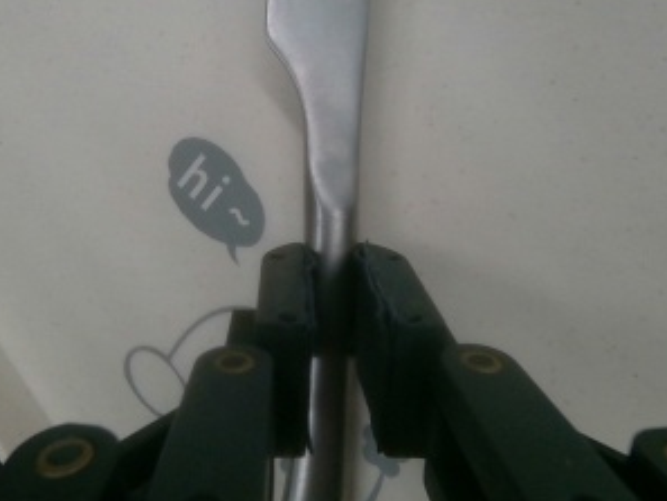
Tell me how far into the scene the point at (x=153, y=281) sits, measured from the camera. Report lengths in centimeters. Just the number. 12.1
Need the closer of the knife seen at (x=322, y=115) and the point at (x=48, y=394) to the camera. knife seen at (x=322, y=115)
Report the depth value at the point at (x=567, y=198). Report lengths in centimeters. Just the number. 10.6
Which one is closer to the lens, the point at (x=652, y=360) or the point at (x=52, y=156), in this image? point at (x=652, y=360)
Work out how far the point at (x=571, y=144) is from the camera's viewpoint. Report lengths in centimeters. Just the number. 10.6
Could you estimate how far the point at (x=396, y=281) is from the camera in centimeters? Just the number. 8.1
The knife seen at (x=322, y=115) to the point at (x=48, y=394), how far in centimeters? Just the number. 10.6
